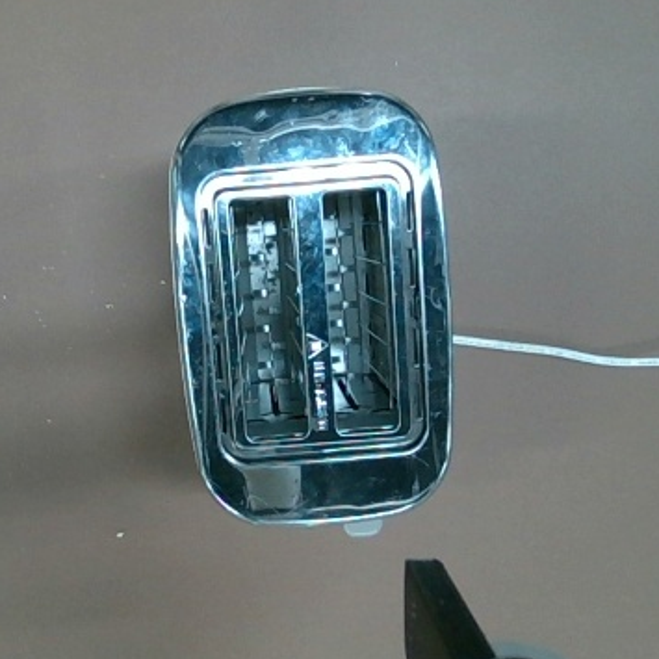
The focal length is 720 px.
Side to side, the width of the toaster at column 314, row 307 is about 16 centimeters.
